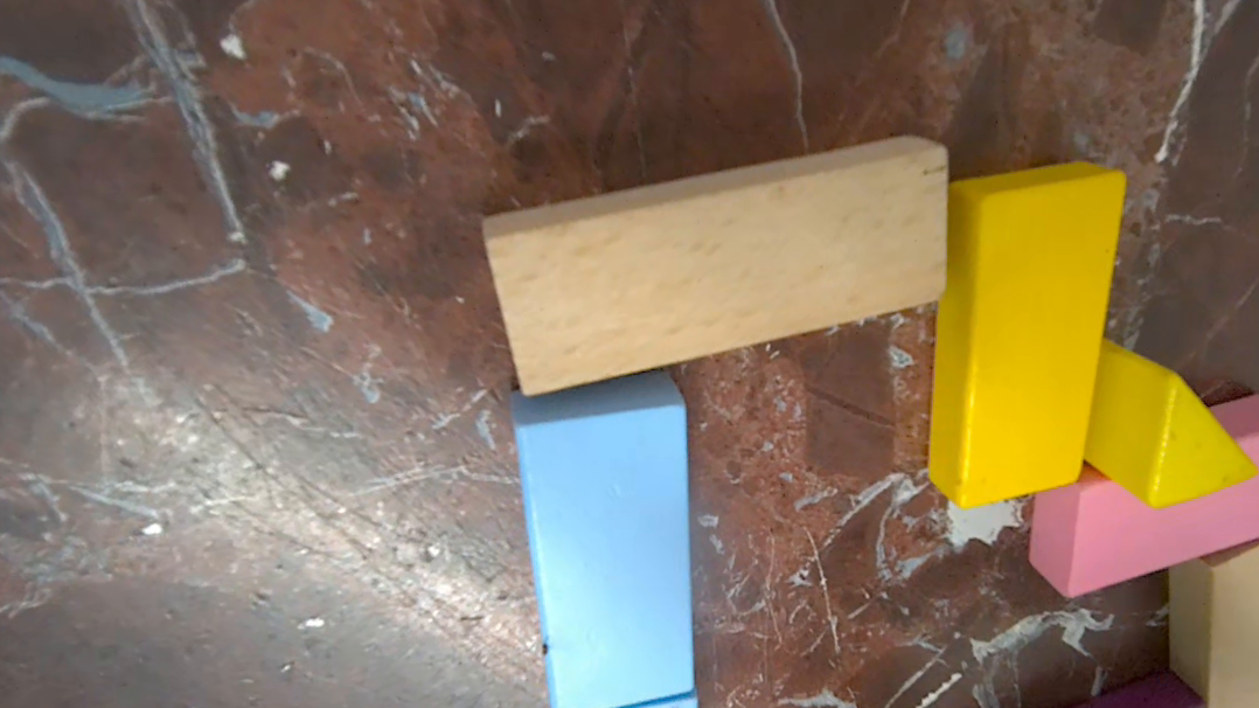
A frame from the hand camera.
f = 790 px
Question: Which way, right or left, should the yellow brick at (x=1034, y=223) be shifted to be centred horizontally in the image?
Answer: Left

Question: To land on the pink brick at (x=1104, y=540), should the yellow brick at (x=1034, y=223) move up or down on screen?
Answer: Down

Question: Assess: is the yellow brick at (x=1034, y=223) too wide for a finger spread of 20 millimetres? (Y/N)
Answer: Y

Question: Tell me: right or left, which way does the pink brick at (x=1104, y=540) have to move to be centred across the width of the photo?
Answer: Left

